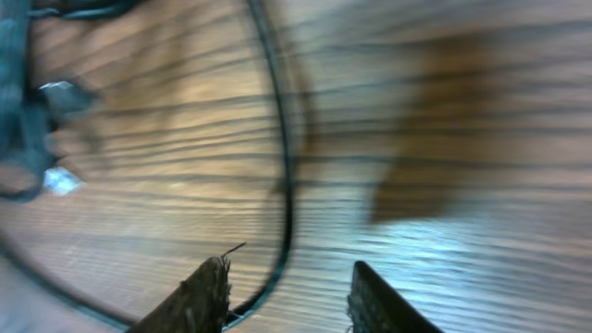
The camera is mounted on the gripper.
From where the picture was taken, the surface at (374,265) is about 0.116 m away.
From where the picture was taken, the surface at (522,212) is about 0.091 m away.
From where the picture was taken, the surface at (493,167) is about 0.089 m away.
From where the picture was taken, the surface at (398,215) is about 0.105 m away.
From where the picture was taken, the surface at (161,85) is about 0.118 m away.
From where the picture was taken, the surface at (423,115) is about 0.090 m away.
